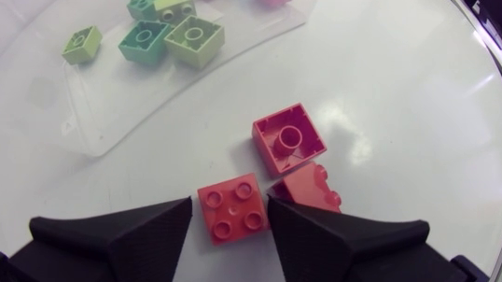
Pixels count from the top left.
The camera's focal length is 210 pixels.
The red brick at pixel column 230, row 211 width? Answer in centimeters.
3.1cm
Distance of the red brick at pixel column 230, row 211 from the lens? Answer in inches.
4.1in
